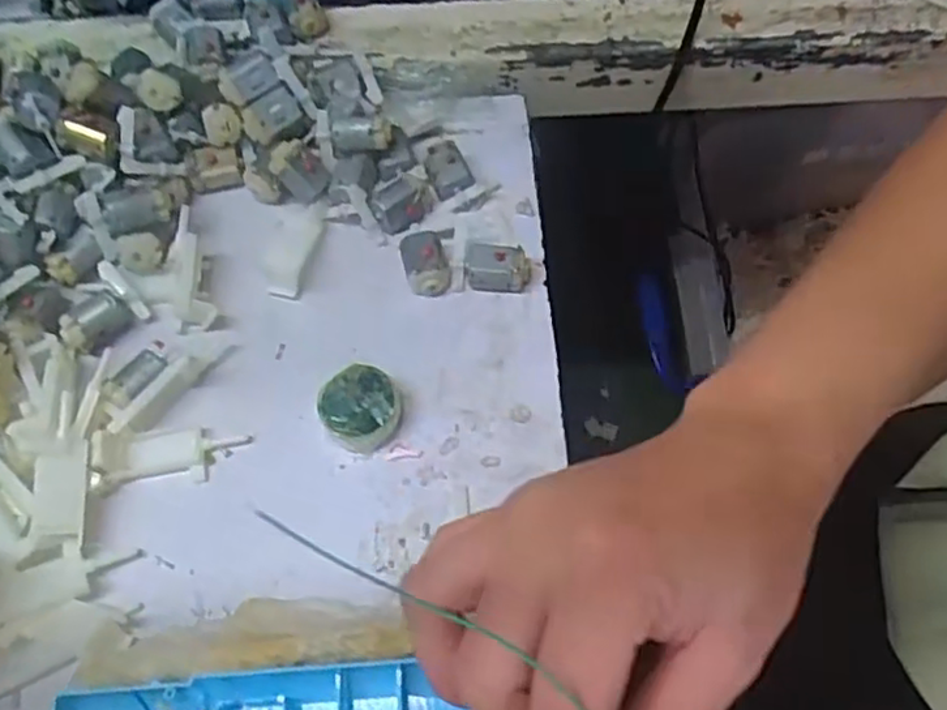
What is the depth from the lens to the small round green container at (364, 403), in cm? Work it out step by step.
Opposite edges: (359, 363), (359, 453)
True size across the view ≈ 3.8 cm
Size in pixels = 453 − 363 = 90 px
Focal length ≈ 810 px
Distance from the camera = focal length × true size / size in pixels = 810 × 3.8 / 90 = 34.2 cm
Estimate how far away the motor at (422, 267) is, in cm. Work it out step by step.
Opposite edges: (417, 232), (435, 297)
True size across the view ≈ 3.1 cm
Size in pixels = √((435 − 417)² + (297 − 232)²) = 67 px
Distance from the camera = focal length × true size / size in pixels = 810 × 3.1 / 67 = 37.5 cm
